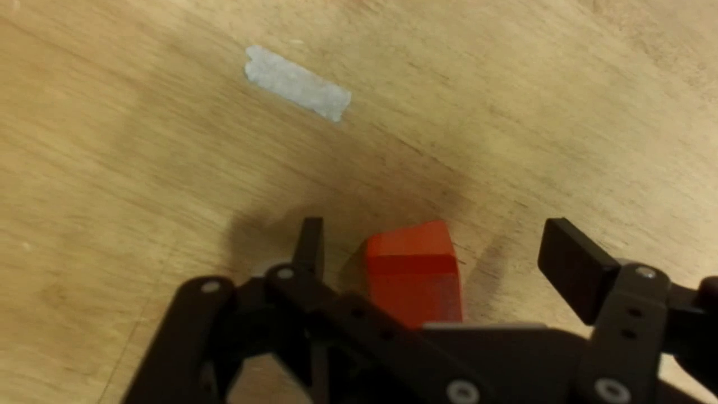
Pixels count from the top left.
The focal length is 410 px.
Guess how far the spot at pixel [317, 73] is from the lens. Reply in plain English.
The spot at pixel [317, 73] lies at roughly 0.158 m from the camera.

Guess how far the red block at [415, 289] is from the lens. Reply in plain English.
The red block at [415, 289] lies at roughly 0.146 m from the camera.

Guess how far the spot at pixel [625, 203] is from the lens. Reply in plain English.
The spot at pixel [625, 203] lies at roughly 0.191 m from the camera.

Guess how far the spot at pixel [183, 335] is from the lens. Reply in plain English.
The spot at pixel [183, 335] lies at roughly 0.089 m from the camera.

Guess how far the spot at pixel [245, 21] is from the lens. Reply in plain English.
The spot at pixel [245, 21] lies at roughly 0.150 m from the camera.

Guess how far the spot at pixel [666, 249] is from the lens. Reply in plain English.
The spot at pixel [666, 249] lies at roughly 0.199 m from the camera.

